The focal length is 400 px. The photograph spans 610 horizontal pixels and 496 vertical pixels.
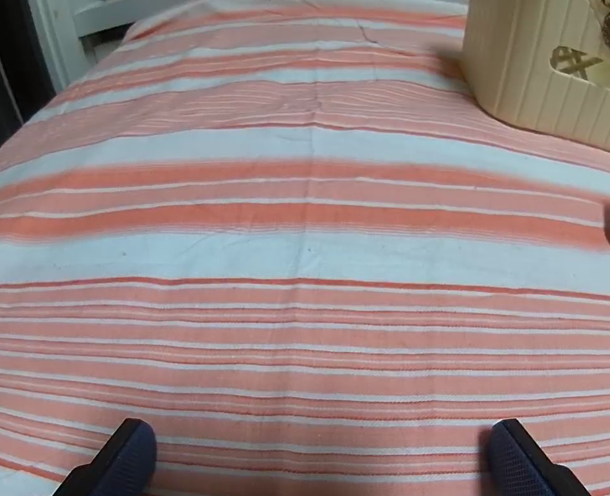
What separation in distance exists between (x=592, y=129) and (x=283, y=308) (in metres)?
0.253

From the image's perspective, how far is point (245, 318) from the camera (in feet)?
0.445

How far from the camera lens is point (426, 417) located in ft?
0.352

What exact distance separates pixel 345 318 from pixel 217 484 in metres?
0.068

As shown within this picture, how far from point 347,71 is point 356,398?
258mm

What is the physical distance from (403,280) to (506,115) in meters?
0.173

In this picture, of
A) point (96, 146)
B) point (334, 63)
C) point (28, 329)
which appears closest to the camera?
point (28, 329)

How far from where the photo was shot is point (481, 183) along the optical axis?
0.187 m

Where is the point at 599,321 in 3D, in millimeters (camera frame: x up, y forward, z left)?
(-25, 127, -120)

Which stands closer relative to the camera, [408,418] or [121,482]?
[121,482]

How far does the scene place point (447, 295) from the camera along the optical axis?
139 millimetres

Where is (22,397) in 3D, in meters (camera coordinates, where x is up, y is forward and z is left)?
(-0.051, 0.114, 0.108)

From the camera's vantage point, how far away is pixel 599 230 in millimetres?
165

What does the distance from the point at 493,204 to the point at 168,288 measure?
15.0cm

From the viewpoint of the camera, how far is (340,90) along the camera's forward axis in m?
0.264

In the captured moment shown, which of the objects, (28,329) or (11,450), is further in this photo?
(28,329)

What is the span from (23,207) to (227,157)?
5.05 inches

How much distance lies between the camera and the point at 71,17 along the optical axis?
0.514m

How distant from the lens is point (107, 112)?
0.276 m

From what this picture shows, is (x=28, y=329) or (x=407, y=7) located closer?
(x=28, y=329)

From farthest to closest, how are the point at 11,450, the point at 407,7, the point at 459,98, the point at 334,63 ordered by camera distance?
1. the point at 407,7
2. the point at 334,63
3. the point at 459,98
4. the point at 11,450

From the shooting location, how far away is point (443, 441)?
0.101 meters

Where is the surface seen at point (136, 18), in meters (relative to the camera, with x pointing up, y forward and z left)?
(0.386, 0.532, 0.272)
